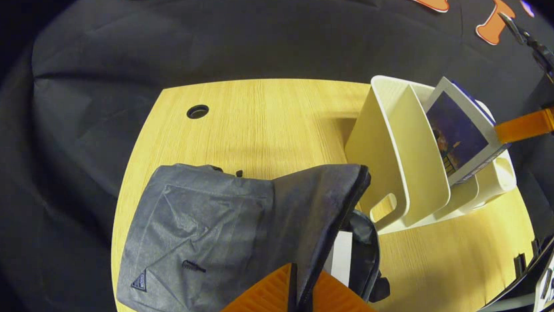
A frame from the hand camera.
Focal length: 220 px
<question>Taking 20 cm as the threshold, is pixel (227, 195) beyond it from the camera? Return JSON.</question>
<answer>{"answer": true}</answer>
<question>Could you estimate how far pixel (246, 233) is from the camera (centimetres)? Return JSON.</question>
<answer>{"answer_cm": 30.3}</answer>
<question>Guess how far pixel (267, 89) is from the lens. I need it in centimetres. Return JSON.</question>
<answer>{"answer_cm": 57.2}</answer>
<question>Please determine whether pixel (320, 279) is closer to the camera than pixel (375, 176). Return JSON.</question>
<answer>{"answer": true}</answer>
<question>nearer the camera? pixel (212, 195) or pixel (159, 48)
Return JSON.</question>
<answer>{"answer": "pixel (212, 195)"}</answer>
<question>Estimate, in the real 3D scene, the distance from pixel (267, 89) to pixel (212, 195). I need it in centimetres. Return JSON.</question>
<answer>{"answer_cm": 37.2}</answer>
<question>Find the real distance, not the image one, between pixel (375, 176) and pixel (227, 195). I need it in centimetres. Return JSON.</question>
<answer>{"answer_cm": 24.3}</answer>
